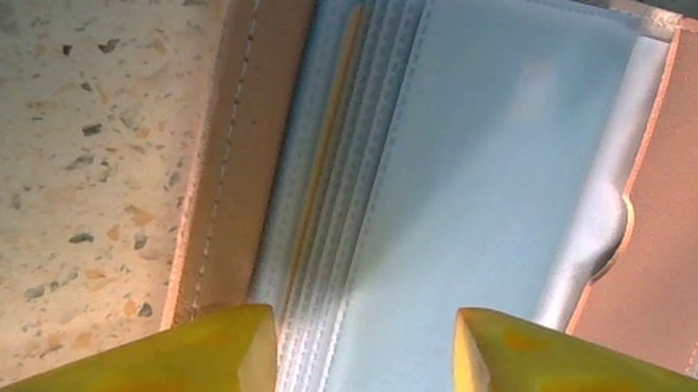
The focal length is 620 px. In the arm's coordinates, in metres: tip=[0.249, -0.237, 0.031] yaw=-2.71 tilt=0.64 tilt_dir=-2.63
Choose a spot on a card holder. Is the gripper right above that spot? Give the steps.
Card holder: at (483, 193)
Going straight down, the gripper lands at: (337, 313)
Offset right in the picture ≈ 0.029 m
Offset up in the picture ≈ 0.013 m
Picture right, in the arm's axes = (cos(yaw), sin(yaw)) = (cos(-2.71), sin(-2.71)) = (-0.908, -0.418)
Picture up, in the arm's axes = (-sin(yaw), cos(yaw)) = (0.418, -0.908)
Move = offset right × picture right + offset up × picture up = 0.029 × (-0.908, -0.418) + 0.013 × (0.418, -0.908) = (-0.021, -0.024) m
New position = tip + move = (0.249, -0.237) + (-0.021, -0.024) = (0.228, -0.261) m
Distance to move = √((-0.021)² + (-0.024)²) = 0.032 m
Lined up (within 0.02 m)? 0.032 ≥ 0.02, so no
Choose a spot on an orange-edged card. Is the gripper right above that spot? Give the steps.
Orange-edged card: at (329, 147)
Going straight down, the gripper lands at: (337, 313)
Offset right in the picture ≈ 0.001 m
Offset up in the picture ≈ 0.028 m
Picture right, in the arm's axes = (cos(yaw), sin(yaw)) = (cos(-2.71), sin(-2.71)) = (-0.908, -0.418)
Picture up, in the arm's axes = (-sin(yaw), cos(yaw)) = (0.418, -0.908)
Move = offset right × picture right + offset up × picture up = 0.001 × (-0.908, -0.418) + 0.028 × (0.418, -0.908) = (0.011, -0.026) m
New position = tip + move = (0.249, -0.237) + (0.011, -0.026) = (0.260, -0.263) m
Distance to move = √(0.011² + (-0.026)²) = 0.028 m
Lined up (within 0.02 m)? 0.028 ≥ 0.02, so no
